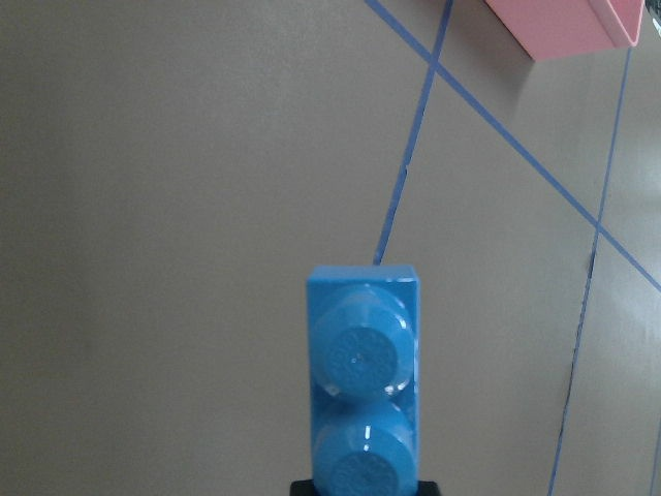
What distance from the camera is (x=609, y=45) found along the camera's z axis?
0.484 m

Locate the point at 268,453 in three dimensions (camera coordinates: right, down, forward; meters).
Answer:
(-0.043, 0.138, 0.329)

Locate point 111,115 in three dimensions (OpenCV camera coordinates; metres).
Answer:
(-0.119, -0.073, 0.260)

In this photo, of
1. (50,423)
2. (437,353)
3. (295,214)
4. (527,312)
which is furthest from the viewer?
(527,312)

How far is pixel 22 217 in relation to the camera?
234 mm

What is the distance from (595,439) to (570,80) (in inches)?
19.58

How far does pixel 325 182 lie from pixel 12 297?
0.684ft

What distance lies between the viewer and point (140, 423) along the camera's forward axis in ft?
0.897

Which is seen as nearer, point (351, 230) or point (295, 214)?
point (295, 214)

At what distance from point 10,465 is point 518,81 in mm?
551

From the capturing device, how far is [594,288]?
0.670 metres

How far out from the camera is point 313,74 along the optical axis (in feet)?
1.138

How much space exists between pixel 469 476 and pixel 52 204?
1.466ft

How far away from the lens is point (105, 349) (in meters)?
0.260

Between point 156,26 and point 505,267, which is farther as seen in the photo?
point 505,267

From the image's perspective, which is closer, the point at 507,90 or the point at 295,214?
the point at 295,214

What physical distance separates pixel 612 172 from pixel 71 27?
0.713 metres

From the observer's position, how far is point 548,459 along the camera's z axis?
594 mm

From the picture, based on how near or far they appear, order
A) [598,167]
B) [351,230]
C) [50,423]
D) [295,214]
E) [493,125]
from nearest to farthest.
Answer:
[50,423] < [295,214] < [351,230] < [493,125] < [598,167]

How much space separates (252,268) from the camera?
31.8 centimetres

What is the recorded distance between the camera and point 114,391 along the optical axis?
0.264m

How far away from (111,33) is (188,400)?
0.213 m

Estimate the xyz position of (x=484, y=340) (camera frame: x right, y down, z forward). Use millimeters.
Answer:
(159, 92, 496)
